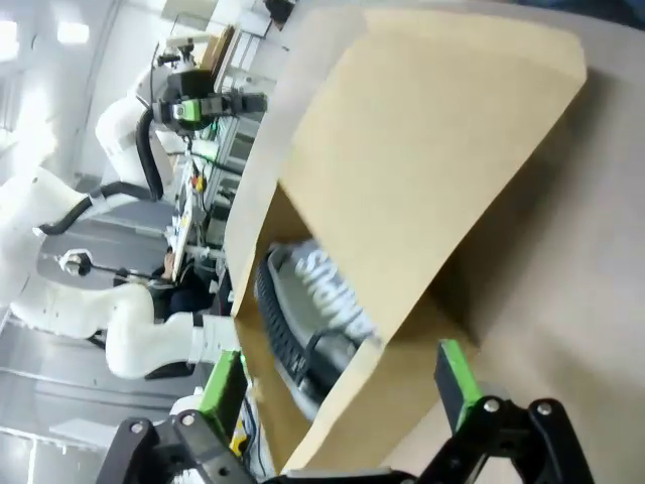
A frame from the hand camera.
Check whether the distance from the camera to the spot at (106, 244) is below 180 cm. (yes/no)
No
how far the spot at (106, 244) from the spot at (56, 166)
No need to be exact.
128 cm
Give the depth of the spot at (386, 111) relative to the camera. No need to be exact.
25 cm
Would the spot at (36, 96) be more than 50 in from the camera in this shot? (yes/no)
Yes
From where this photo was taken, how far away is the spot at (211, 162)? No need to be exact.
198 cm
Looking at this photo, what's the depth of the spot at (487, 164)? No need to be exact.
17 cm
